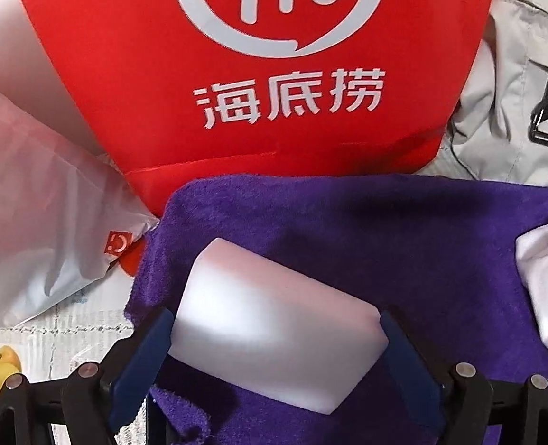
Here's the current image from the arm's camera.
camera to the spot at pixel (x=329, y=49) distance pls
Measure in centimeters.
11.4cm
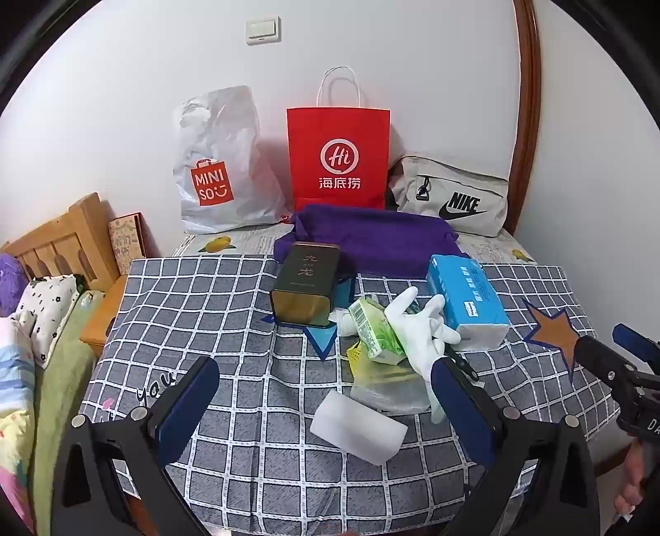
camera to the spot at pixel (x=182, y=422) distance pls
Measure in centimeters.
6.7cm
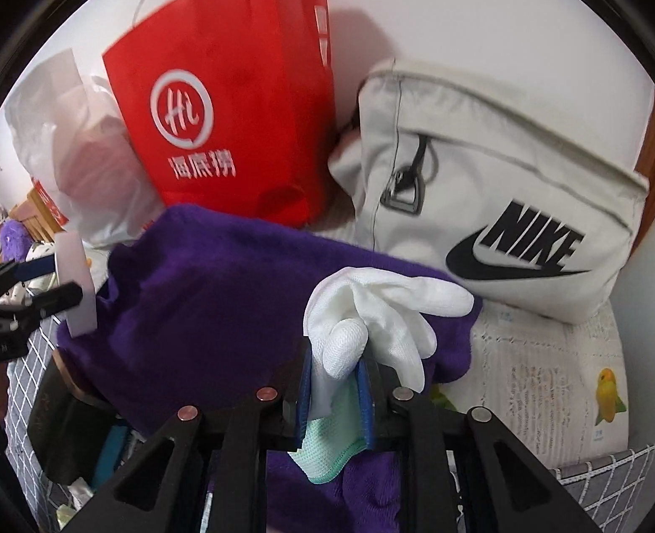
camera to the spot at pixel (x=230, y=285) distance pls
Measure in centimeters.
23.7cm
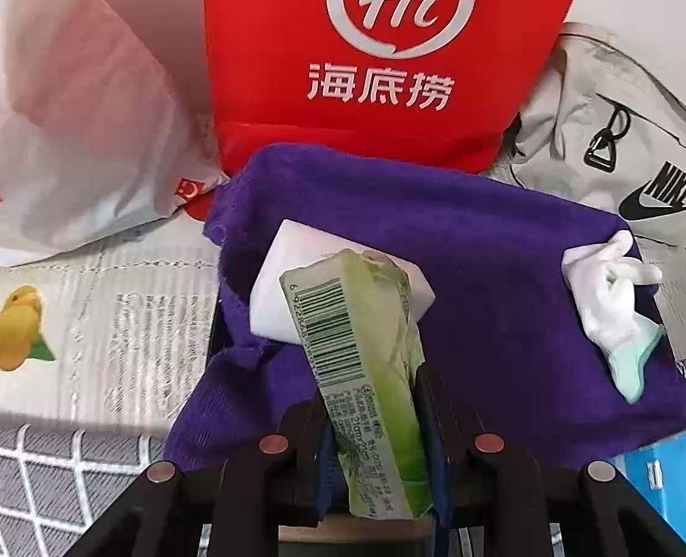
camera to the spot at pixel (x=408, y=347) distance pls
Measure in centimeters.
10.8cm
